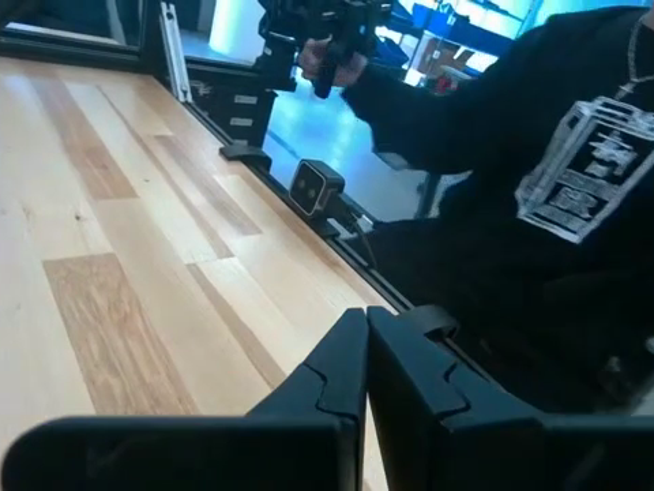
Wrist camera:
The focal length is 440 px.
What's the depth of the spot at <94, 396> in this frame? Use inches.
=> Approximately 8.9 inches.
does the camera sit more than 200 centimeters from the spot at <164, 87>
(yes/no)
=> No.
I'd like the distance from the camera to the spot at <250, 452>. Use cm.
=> Approximately 3.5 centimeters.
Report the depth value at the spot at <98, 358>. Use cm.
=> Approximately 24.7 centimeters.
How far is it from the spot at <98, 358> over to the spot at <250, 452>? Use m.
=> Approximately 0.250 meters.
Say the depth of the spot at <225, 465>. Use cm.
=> Approximately 3.5 centimeters.
